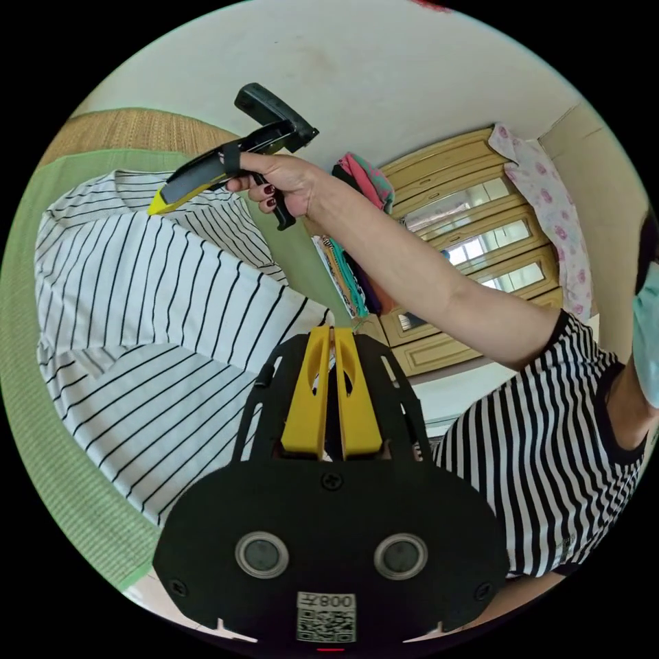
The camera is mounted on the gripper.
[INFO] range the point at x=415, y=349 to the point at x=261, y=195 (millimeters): 1403
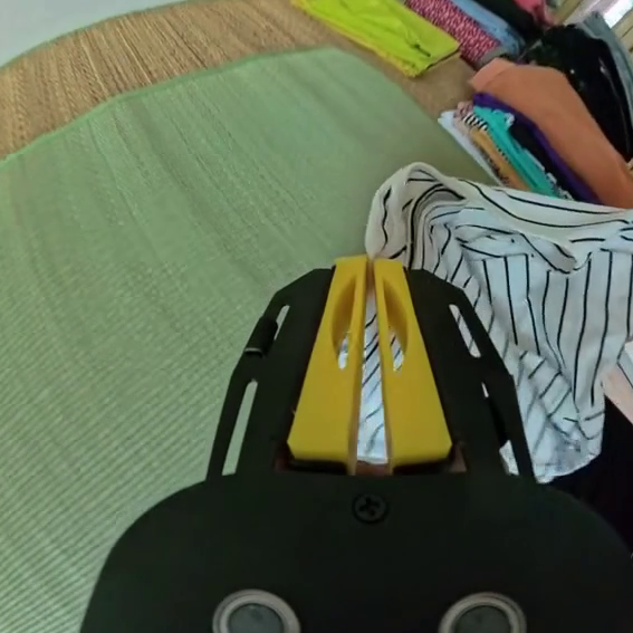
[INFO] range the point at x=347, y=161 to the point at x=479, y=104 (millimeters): 265
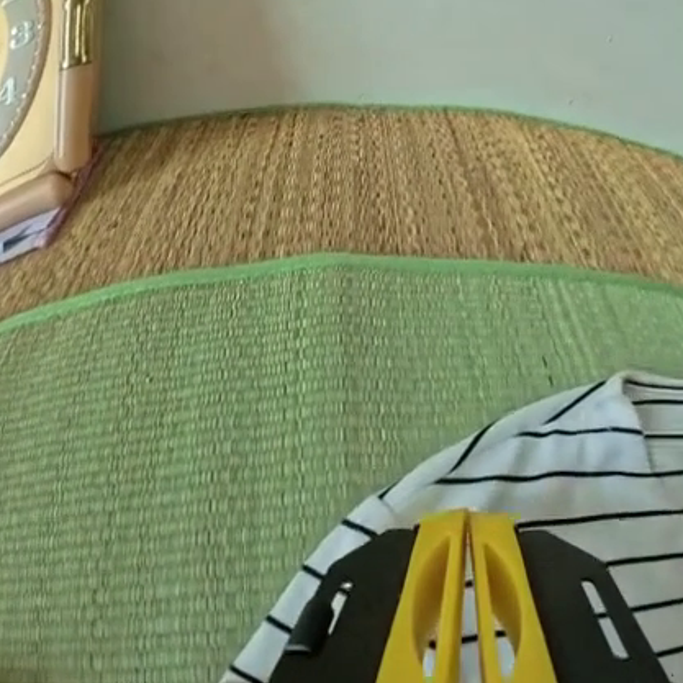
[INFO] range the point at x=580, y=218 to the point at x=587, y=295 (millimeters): 90
